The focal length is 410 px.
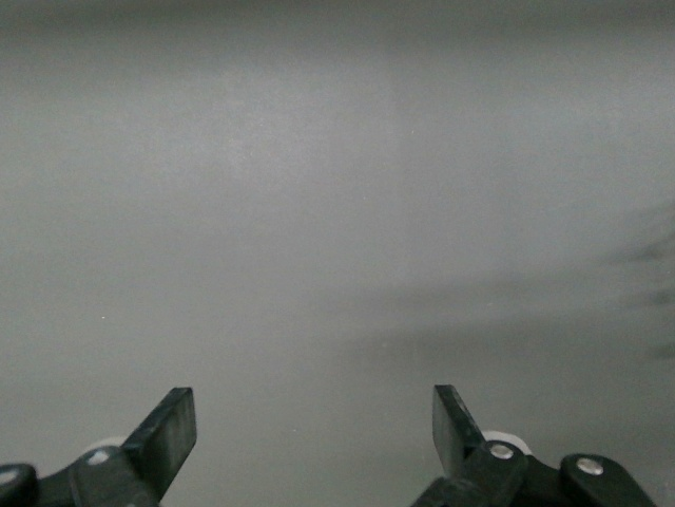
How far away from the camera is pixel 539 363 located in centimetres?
58.1

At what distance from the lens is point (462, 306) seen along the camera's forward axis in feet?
1.870

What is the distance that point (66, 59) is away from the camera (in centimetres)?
52.9

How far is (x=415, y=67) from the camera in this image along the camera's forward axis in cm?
52.5

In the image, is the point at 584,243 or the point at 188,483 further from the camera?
the point at 188,483

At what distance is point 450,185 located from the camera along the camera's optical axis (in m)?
0.546

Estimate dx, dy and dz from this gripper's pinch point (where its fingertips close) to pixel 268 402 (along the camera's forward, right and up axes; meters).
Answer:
(0.430, -0.095, -0.148)

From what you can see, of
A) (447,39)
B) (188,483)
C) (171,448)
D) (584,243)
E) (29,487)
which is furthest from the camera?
(188,483)

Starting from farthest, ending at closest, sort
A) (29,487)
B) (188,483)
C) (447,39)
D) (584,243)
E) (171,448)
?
(188,483) > (584,243) > (447,39) > (171,448) > (29,487)

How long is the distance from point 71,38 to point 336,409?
2.013 feet

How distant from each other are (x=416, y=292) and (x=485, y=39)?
340 millimetres

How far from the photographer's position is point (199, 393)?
593 millimetres

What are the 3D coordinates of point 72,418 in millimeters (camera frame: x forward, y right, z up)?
(601, -398, -238)

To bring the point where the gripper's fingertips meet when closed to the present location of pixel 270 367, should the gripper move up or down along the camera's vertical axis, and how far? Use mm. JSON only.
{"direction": "down", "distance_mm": 94}

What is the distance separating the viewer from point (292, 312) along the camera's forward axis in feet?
1.883

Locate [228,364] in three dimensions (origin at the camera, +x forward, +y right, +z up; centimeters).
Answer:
(58.6, -16.2, -15.3)

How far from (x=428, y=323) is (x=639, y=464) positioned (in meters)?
0.382

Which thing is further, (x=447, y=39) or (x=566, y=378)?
(x=566, y=378)

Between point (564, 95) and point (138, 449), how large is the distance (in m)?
0.603

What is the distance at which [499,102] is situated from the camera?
1.740 ft

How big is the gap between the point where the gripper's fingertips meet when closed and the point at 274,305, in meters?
0.417

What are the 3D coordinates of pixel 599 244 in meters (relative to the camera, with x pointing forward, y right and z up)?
(0.555, 0.355, 0.019)

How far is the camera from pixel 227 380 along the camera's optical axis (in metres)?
0.590

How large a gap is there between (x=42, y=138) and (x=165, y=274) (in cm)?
24.0

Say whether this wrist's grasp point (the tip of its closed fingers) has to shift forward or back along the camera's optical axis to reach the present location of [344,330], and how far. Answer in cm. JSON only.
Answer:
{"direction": "forward", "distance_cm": 41.2}

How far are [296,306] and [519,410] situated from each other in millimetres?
356

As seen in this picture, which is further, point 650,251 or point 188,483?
point 188,483
